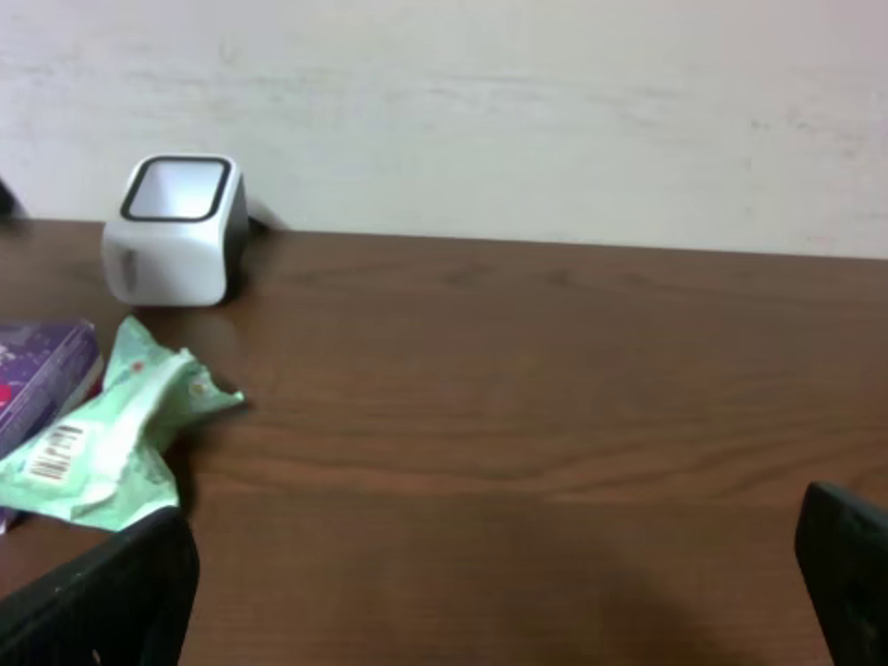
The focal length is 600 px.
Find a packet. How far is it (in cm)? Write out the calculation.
Location: (87, 474)
Edges: (52, 515), (198, 363)
Size in pixels = sqrt((198 - 52)^2 + (515 - 363)^2) = 211 px
Actual size ≈ 10.1 cm
Distance from the camera = focal length * actual size / size in pixels = 600 * 10.1 / 211 = 28.7 cm
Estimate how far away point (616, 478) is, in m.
0.339
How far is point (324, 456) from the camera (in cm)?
34.0
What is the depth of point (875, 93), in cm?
54.8
